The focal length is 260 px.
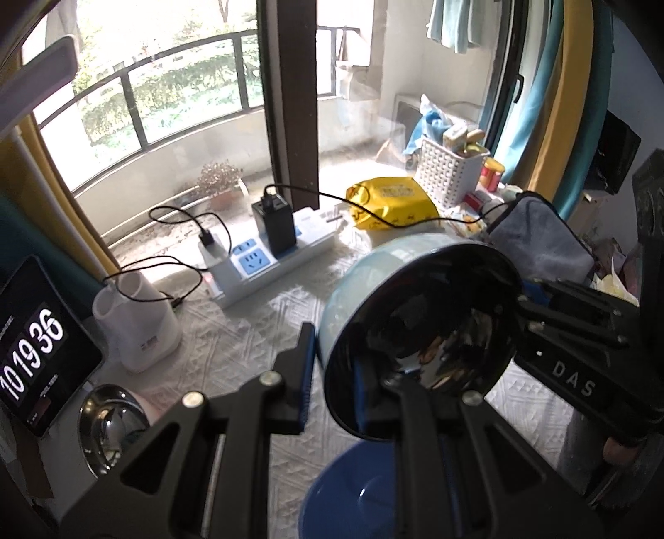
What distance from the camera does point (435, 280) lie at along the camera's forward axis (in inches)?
5.59

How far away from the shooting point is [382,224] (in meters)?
0.333

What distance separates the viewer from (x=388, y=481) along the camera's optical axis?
0.563 ft

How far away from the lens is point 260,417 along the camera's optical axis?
62 mm

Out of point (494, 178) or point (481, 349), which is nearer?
point (481, 349)

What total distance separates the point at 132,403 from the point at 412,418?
0.818 feet

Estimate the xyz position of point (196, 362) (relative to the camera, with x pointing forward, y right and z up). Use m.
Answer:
(0.254, -0.156, -0.110)

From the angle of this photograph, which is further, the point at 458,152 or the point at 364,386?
the point at 458,152

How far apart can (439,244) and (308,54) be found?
36.3 centimetres

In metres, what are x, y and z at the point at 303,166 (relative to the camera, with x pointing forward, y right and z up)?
(0.429, -0.048, 0.182)

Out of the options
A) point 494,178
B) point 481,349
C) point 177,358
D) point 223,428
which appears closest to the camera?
point 223,428

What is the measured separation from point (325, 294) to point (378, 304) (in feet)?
0.596

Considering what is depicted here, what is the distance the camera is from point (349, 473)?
144 mm

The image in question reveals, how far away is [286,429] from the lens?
0.222 ft

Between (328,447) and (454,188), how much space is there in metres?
0.407

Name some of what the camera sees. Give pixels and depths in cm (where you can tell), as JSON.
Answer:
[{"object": "tablet clock", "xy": [29, 344]}, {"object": "dark blue bowl", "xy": [352, 497]}, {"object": "power strip", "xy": [265, 261], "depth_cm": 31.7}, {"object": "white container", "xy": [137, 323], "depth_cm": 24.0}, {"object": "steel bowl", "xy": [110, 427]}]

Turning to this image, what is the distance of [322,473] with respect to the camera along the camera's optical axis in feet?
0.420

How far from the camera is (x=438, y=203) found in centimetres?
41.2
